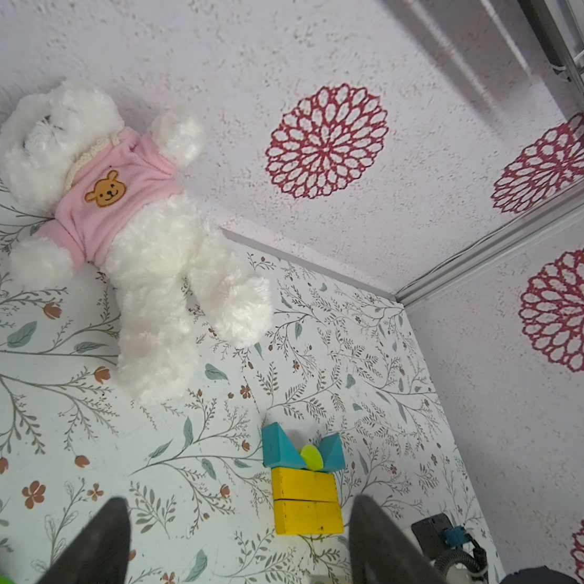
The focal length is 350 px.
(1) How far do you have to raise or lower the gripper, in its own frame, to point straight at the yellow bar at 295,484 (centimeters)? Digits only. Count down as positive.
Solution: 24.8
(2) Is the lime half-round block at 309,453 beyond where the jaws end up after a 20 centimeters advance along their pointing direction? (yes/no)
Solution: yes
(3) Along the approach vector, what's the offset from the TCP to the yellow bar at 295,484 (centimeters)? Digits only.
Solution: 20.7
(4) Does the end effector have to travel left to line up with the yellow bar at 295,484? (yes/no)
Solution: no
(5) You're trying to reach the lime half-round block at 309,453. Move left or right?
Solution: right
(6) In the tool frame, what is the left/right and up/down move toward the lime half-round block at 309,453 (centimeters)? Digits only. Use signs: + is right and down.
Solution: 7.5, 23.6
